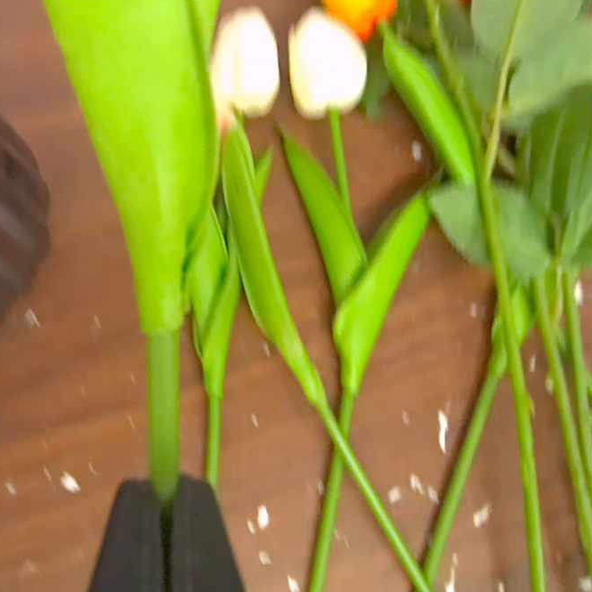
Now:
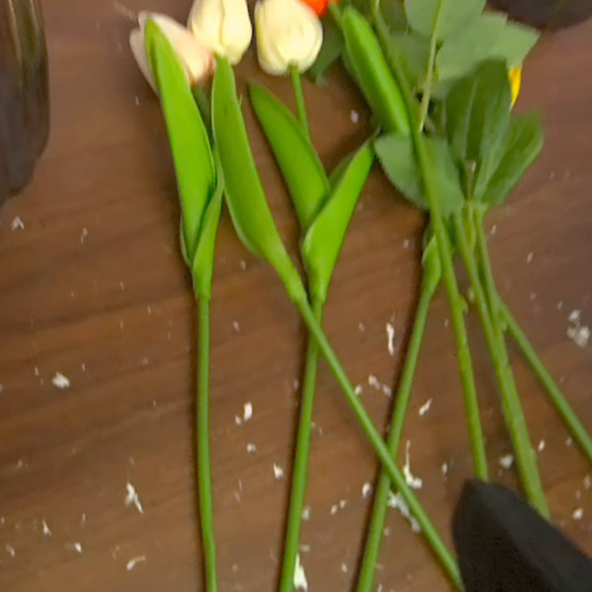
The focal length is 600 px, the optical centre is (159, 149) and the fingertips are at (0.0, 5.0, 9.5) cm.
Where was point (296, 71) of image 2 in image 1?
[335, 115]
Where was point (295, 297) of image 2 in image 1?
[312, 399]
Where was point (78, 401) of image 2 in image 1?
[87, 503]
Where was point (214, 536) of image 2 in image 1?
out of view
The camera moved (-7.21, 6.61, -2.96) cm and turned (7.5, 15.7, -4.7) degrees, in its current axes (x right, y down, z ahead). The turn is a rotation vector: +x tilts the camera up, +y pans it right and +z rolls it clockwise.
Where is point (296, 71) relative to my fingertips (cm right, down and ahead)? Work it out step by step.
Same point in image 1: (335, 115)
Lens distortion: small
Corrected for the turn = (335, 115) rotated by (-7.5, -15.7, 4.7) degrees = (165, 201)
Shift in x = 165 - 296 = -131 px
Pixels from centre = 165 - 159 = 6 px
Depth = (focal length · move right - pixels from centre · move ahead) / shift = (600 · (-7.21) - 6 · (-2.96)) / (-131) = (-4326 - (-17.76)) / (-131) = -4308.24 / (-131) = 32.9 cm
Right of the camera ≈ 7.5 cm
Down from the camera ≈ -4.0 cm
Offset = (right, down, depth) - fingertips = (7.5, -4.0, 32.9) - (0.0, 5.0, 9.5) = (7.5, -9.0, 23.4) cm
Between the fingers? no
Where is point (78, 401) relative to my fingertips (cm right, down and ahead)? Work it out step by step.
Same point in image 1: (87, 503)
Lens distortion: small
Corrected for the turn = (87, 503) rotated by (-7.5, -15.7, 4.7) degrees = (-146, 641)
Shift in y = 641 - 401 = 240 px
Pixels from centre = 641 - 149 = 492 px
Depth = (focal length · move down - pixels from centre · move ahead) / shift = (600 · 6.61 - 492 · (-2.96)) / 240 = (3966 - (-1456.32)) / 240 = 5422.32 / 240 = 22.6 cm
Right of the camera ≈ -3.1 cm
Down from the camera ≈ 8.8 cm
Offset = (right, down, depth) - fingertips = (-3.1, 8.8, 22.6) - (0.0, 5.0, 9.5) = (-3.1, 3.8, 13.1) cm
Between the fingers? no
